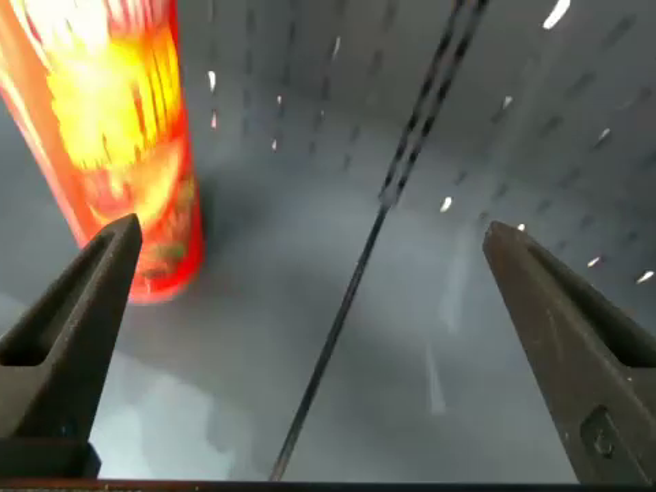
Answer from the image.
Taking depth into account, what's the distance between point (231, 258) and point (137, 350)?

7.5 cm

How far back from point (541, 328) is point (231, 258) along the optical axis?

16.8 cm

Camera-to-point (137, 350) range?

22.5 cm

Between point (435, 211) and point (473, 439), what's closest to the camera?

Point (473, 439)

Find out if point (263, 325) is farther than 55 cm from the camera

No

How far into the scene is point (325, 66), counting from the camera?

24.7 cm

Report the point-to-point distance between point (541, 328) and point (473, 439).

15.1 cm

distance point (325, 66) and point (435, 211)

11.1 cm

